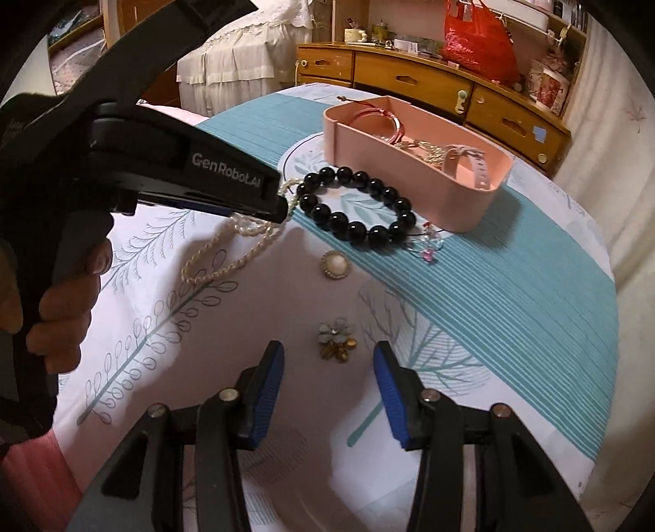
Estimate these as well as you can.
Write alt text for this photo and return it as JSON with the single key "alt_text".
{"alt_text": "A black gripper held over a table with a leaf-patterned cover, where jewelry lies around a pink container"}
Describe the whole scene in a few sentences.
A hand-held black gripper is poised over a table with a white and teal leaf-patterned cover, its two jaws open at the bottom of the view. Pieces of jewelry are spread around and inside an open container. Behind the table are a wooden dresser with a red bag on top, a pale curtain and a piece of furniture draped in white fabric.
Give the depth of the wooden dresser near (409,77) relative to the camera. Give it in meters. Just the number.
0.644
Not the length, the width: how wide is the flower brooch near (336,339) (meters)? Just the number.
0.019
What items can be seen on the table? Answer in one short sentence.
The table holds a pink container with accessories in it, a black beaded bracelet, a string of pearl-like beads, a round brooch, a flower-shaped piece and a small charm.
